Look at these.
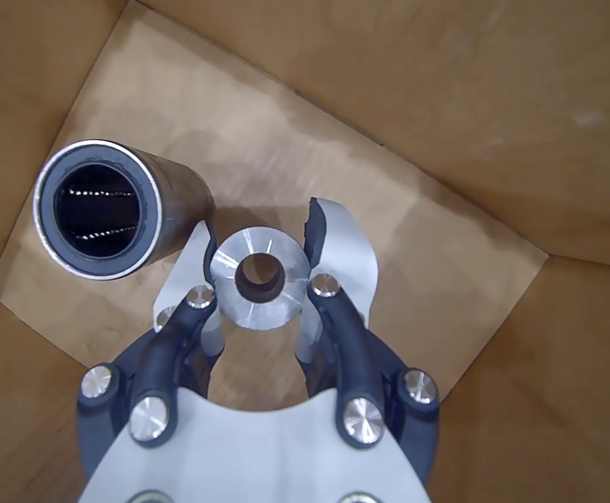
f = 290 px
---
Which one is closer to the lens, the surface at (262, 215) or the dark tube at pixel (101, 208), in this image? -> dark tube at pixel (101, 208)
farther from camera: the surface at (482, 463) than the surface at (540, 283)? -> no
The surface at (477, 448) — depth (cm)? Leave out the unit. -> 14.8
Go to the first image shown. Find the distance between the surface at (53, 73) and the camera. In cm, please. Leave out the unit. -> 12.1
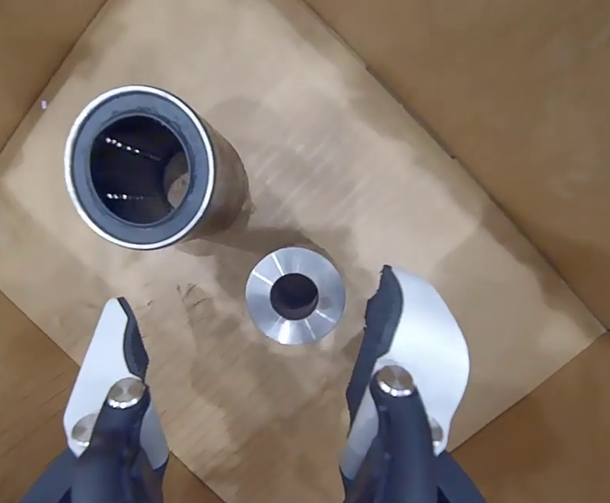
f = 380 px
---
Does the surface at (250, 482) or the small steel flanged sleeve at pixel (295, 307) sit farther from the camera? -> surface at (250, 482)
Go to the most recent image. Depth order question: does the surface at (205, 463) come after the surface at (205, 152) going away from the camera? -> yes
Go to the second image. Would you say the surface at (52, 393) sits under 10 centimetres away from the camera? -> no
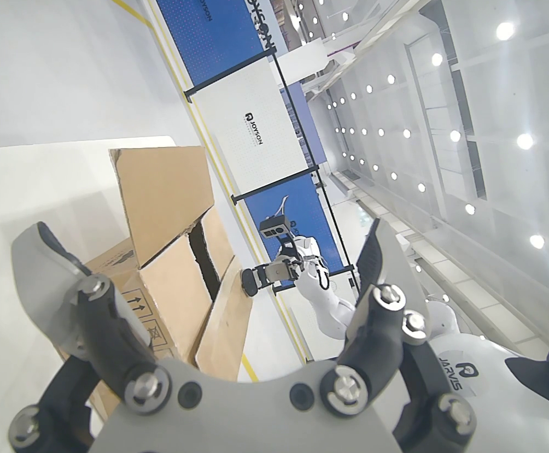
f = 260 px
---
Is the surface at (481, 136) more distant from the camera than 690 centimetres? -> no
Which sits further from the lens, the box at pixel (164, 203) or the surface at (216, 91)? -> surface at (216, 91)
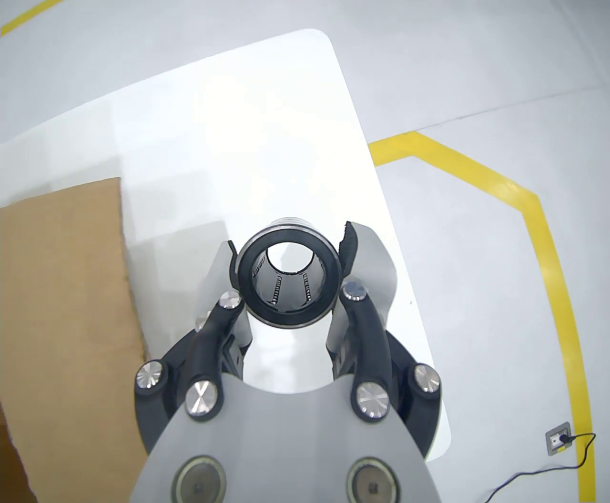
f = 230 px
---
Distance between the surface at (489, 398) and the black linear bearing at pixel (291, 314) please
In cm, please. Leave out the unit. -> 116.8
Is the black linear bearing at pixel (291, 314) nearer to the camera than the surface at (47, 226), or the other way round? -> black linear bearing at pixel (291, 314)
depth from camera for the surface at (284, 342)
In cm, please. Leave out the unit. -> 27.7
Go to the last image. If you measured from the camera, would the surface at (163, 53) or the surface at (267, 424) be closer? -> surface at (267, 424)
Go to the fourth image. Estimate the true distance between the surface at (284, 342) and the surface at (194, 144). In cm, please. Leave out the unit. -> 27.4
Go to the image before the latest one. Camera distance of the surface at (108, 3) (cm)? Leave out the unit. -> 185.8
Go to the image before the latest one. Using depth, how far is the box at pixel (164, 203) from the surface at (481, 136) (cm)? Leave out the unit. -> 616.1
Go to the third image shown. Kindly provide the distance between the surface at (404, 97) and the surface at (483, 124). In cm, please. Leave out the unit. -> 189.4
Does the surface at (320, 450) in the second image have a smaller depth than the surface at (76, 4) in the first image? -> no
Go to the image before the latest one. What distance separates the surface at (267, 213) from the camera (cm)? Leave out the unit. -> 337.0
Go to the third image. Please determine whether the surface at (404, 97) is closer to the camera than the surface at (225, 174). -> no
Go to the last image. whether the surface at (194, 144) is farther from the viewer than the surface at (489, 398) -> no
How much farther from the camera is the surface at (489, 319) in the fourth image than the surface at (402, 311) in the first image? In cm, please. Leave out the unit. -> 64.6
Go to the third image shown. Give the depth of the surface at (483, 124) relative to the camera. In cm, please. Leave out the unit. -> 468.9
